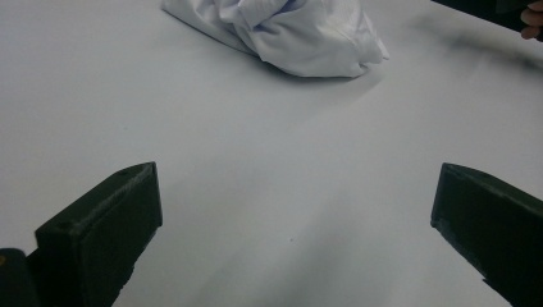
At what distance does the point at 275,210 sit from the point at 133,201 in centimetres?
9.6

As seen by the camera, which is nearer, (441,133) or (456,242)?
(456,242)

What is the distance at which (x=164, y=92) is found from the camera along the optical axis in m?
0.209

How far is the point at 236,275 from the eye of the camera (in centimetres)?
13.1

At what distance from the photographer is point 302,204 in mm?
165

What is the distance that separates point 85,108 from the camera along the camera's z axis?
0.185m

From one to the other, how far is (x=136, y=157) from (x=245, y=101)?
0.092 metres

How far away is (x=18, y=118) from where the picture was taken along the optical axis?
0.554ft

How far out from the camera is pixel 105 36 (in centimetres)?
24.4

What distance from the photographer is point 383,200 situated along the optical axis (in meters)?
0.179

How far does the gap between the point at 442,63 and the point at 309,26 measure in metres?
0.224

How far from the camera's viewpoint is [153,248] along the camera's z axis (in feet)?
0.430

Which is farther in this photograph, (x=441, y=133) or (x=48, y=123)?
(x=441, y=133)

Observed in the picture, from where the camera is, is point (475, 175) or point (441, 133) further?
point (441, 133)

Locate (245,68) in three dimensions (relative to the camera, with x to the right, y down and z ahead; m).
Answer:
(-0.024, -0.077, 0.250)

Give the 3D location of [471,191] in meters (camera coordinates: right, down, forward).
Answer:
(0.055, 0.010, 0.076)

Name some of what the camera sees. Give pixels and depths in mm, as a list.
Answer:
- garment [301,35]: 216 mm

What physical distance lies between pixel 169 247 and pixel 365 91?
21.7 cm
